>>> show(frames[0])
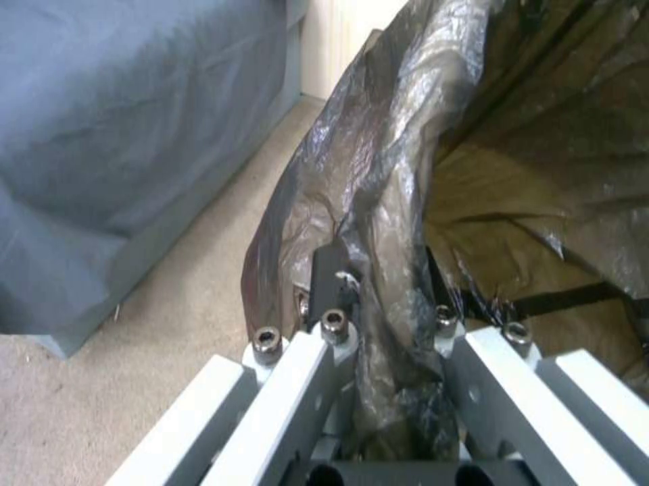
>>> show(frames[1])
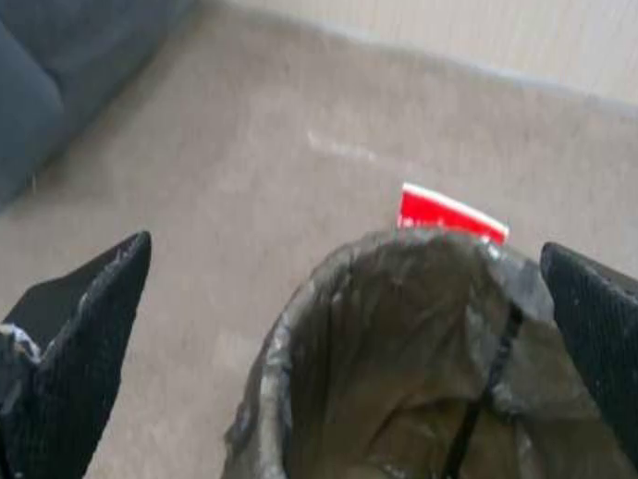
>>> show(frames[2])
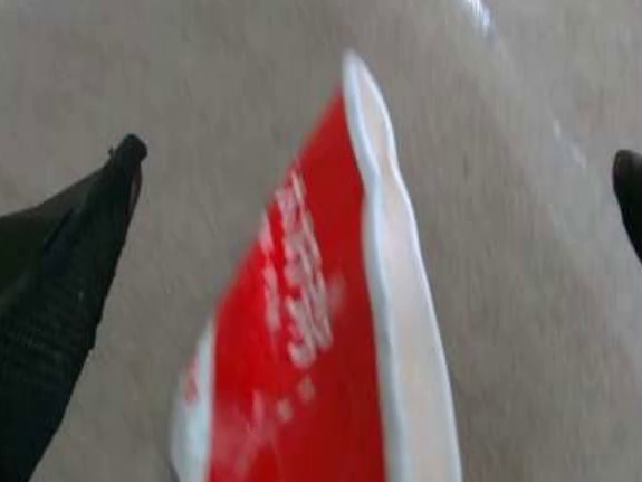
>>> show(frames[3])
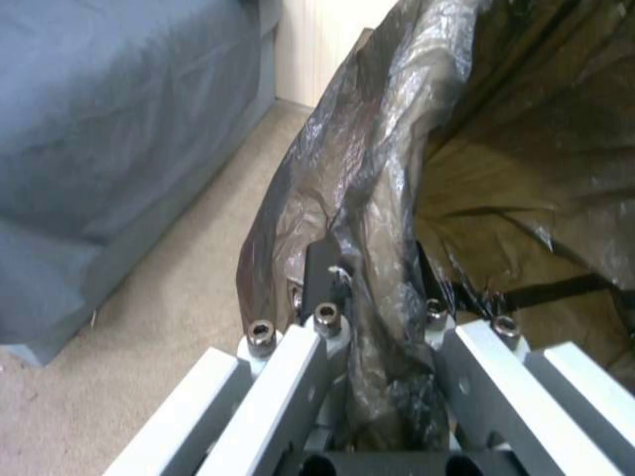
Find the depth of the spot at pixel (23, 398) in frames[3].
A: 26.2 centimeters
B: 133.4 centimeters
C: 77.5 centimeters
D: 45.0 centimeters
D

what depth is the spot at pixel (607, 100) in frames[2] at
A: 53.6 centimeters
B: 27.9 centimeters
B

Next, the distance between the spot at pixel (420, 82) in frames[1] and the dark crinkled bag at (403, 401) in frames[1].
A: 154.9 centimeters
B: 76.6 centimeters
B

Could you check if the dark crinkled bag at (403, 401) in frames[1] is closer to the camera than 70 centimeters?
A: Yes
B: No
A

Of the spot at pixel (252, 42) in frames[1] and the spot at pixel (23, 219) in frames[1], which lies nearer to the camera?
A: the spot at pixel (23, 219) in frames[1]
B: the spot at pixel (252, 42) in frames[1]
A

